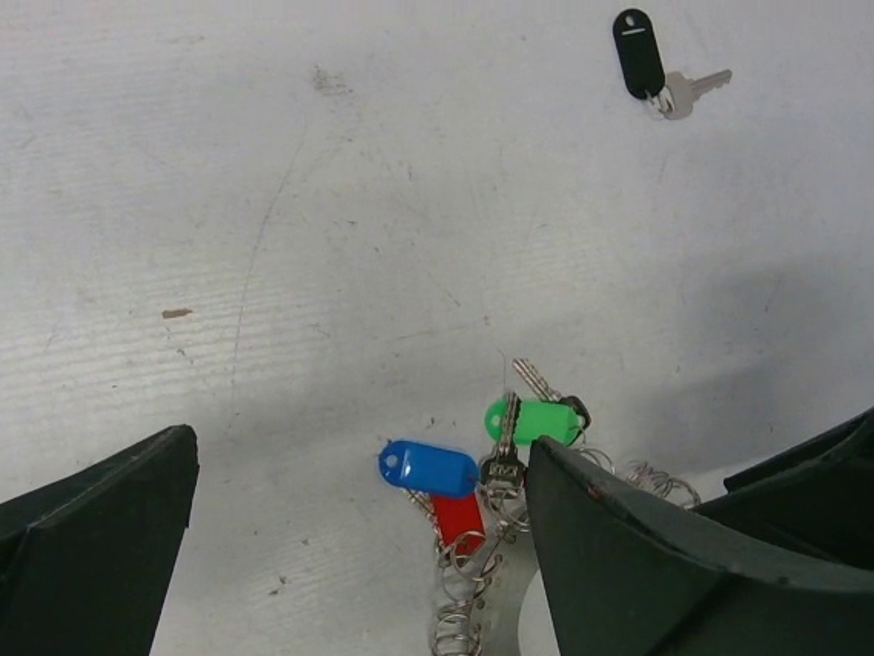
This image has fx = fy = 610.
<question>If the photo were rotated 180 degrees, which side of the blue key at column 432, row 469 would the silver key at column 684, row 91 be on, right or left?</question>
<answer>Left</answer>
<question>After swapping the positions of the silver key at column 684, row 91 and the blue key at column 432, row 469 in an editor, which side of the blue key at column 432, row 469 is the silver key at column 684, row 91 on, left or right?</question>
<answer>Left</answer>
